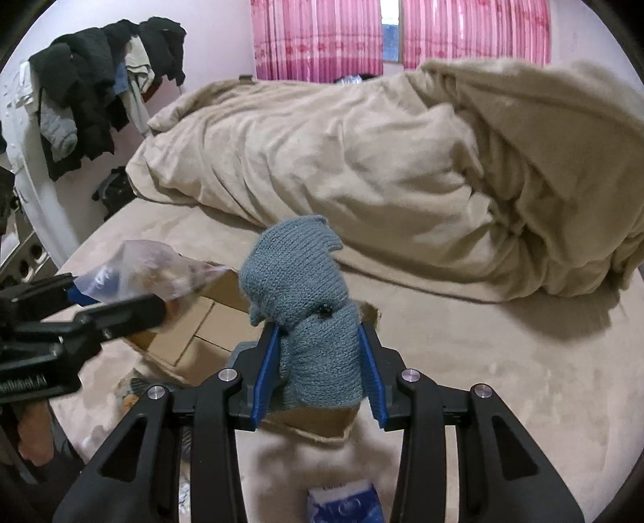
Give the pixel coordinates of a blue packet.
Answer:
[345,502]

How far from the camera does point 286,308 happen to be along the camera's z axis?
0.358 ft

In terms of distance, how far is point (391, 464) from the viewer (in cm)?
16.4

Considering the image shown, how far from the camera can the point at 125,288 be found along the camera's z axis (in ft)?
0.42

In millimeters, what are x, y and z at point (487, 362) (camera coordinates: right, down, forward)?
(202, 119, 229)

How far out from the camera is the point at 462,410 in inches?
2.40

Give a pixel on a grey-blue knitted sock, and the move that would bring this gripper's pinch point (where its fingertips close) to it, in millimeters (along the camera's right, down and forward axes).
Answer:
[305, 305], offset (-7, -18, -20)

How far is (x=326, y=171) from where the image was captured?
306 mm

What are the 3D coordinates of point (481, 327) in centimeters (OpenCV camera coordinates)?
(21.3, 8.3, 26.6)

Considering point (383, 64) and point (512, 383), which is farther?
point (383, 64)

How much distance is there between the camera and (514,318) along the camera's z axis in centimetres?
26.8

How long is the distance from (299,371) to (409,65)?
2631 mm

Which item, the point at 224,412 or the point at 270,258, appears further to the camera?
the point at 270,258

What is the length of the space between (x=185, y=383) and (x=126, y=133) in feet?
5.91

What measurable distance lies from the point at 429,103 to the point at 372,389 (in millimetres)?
453

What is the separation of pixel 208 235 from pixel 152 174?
0.31 meters

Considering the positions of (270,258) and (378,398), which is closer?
(378,398)

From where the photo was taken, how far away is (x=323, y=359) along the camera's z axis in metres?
0.10

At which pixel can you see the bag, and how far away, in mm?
[148, 269], 125 mm

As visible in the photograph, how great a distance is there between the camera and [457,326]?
0.27 metres
